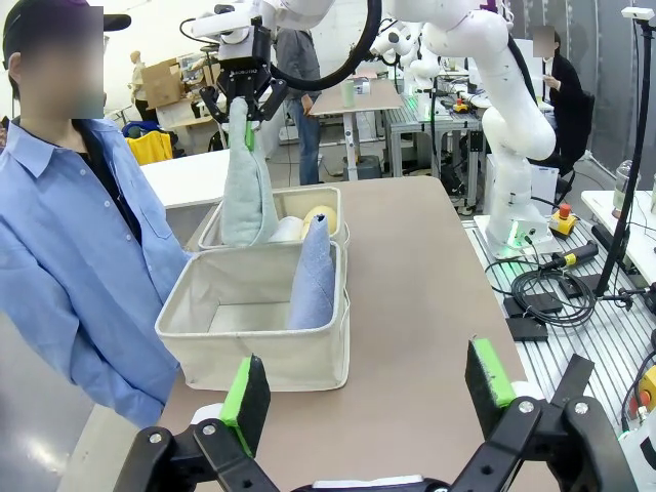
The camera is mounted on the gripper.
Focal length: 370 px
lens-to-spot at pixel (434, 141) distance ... 245cm
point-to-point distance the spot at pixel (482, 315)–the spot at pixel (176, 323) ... 54cm
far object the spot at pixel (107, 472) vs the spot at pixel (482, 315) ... the spot at pixel (107, 472)
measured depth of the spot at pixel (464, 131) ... 264cm
